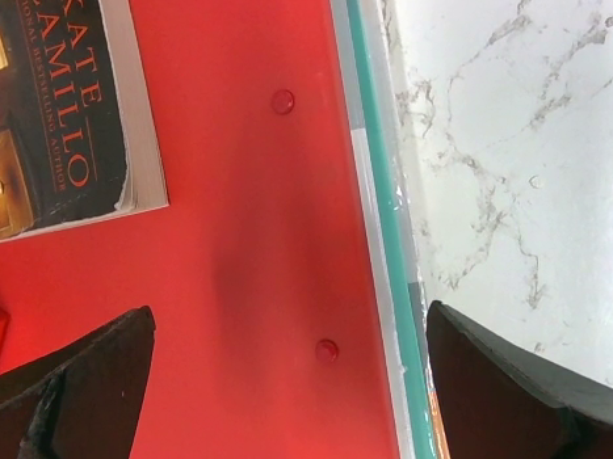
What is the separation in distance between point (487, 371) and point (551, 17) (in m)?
0.151

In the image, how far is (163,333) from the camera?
0.209 m

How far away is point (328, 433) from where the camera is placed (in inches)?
7.22

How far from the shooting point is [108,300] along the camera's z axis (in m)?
0.220

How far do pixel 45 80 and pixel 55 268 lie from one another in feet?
0.274

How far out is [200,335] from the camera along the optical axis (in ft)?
0.660

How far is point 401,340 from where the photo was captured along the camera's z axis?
172mm

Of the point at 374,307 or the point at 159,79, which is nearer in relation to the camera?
the point at 374,307

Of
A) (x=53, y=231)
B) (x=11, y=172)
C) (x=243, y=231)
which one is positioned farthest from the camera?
(x=53, y=231)

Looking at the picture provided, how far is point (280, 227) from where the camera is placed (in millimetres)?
181

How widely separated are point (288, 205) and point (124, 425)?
0.089m

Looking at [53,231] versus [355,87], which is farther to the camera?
[53,231]

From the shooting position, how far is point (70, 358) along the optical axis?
0.099m

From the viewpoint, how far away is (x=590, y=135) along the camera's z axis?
0.640ft

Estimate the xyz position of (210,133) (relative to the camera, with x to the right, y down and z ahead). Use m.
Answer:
(-0.035, -0.035, 0.188)

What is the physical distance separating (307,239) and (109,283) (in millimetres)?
96

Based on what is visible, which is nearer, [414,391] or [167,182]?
[414,391]

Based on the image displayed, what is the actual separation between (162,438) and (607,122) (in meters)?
0.218

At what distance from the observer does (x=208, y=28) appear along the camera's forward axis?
0.601 ft

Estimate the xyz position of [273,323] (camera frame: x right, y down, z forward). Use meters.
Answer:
(-0.012, 0.034, 0.187)

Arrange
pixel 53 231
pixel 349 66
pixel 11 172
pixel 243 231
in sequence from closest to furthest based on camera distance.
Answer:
pixel 349 66 < pixel 243 231 < pixel 11 172 < pixel 53 231

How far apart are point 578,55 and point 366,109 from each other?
89 millimetres

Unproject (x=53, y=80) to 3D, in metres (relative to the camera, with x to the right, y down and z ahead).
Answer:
(-0.097, -0.057, 0.195)
